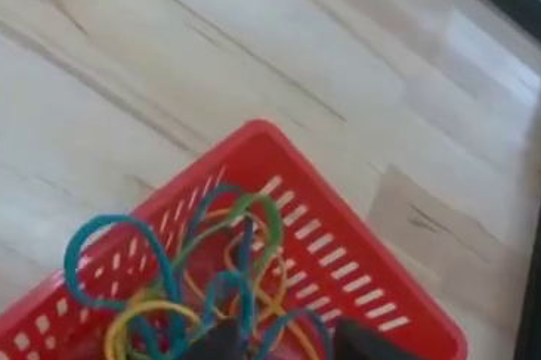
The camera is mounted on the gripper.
1. What about the bin seen at <404, 317>, within 2 in of the jaw tips?
No.
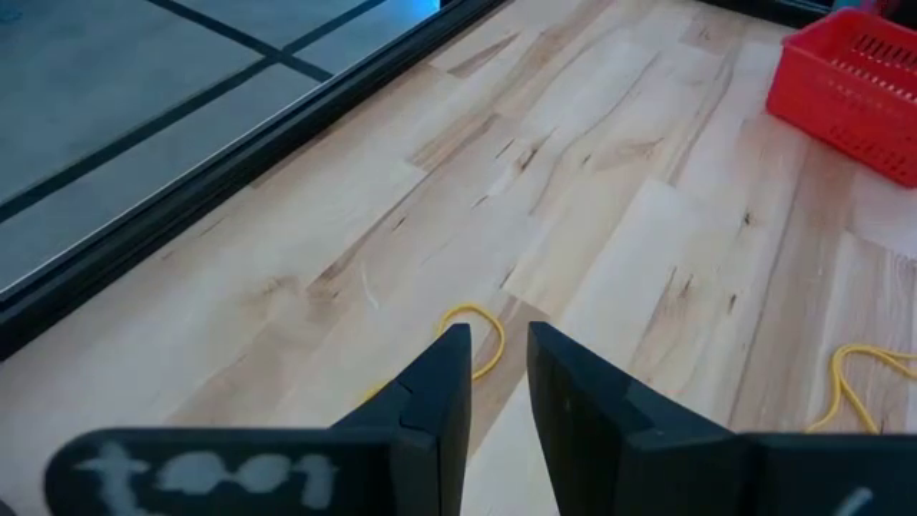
2. What about the bin seen at <848, 79>, within 30 in of the jaw tips?
Yes.
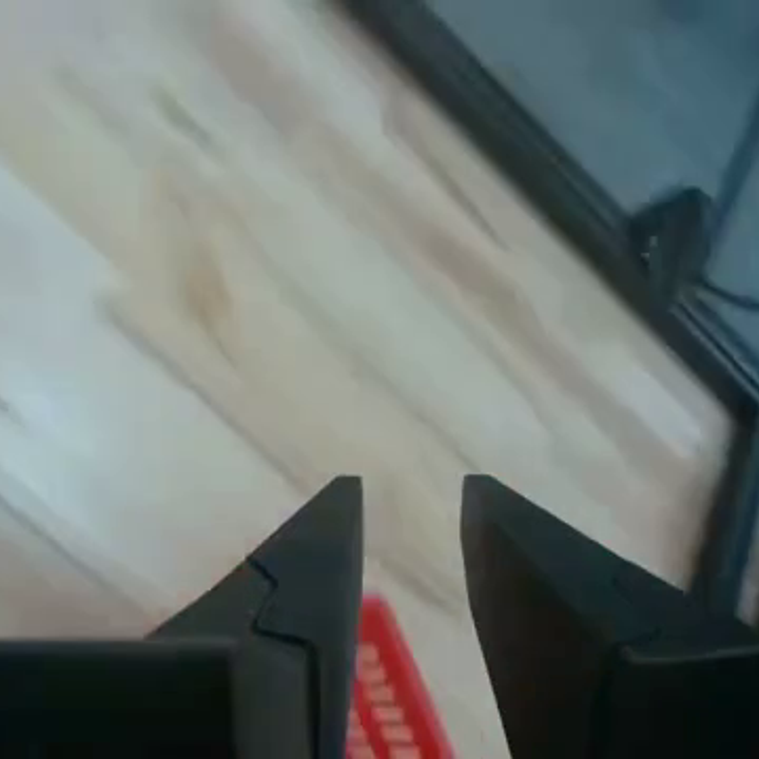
3. What about the bin seen at <388, 707>, within 11 in of the jaw tips?
Yes.
